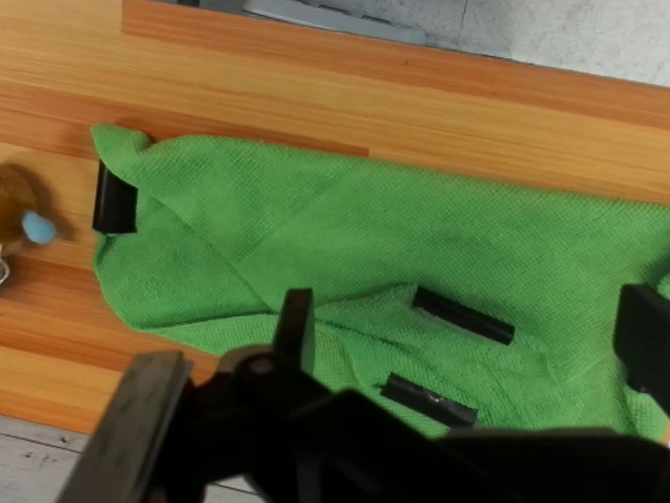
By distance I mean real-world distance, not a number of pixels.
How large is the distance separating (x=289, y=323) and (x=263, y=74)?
163mm

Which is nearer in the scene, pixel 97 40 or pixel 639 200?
pixel 639 200

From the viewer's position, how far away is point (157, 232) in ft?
0.95

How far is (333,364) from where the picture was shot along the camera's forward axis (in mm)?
275

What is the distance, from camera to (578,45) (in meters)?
0.70

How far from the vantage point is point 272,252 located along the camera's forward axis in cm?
27.9

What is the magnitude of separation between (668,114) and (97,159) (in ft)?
0.89

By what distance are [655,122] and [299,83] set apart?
157 mm

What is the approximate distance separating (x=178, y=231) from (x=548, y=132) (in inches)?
7.22

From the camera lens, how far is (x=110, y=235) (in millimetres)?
296

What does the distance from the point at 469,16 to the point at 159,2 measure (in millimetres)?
565

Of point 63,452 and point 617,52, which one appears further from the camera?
point 617,52

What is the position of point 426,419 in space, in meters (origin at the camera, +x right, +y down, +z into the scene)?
(0.044, 0.081, 0.268)

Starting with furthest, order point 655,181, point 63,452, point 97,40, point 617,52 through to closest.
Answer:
point 617,52
point 63,452
point 97,40
point 655,181

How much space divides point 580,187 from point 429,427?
0.13 m

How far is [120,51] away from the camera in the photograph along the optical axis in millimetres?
275

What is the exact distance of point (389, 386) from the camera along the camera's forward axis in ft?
0.88

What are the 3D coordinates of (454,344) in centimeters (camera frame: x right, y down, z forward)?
(5.6, 4.4, 26.0)

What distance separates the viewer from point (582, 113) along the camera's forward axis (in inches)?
9.17

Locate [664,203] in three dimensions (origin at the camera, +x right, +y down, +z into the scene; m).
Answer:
(0.145, -0.021, 0.236)

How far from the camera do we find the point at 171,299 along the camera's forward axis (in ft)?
0.97

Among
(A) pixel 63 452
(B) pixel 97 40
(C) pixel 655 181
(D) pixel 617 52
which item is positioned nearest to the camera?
(C) pixel 655 181
